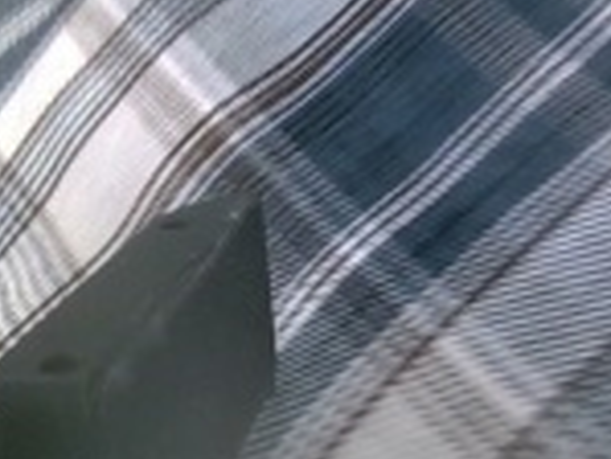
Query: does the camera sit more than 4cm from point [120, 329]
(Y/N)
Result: Y.
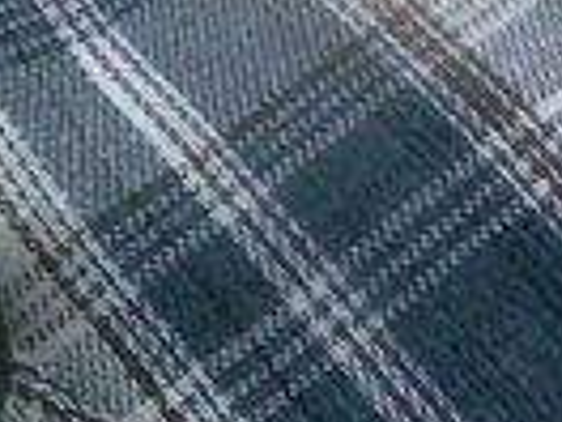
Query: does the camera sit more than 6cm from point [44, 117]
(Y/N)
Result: Y.
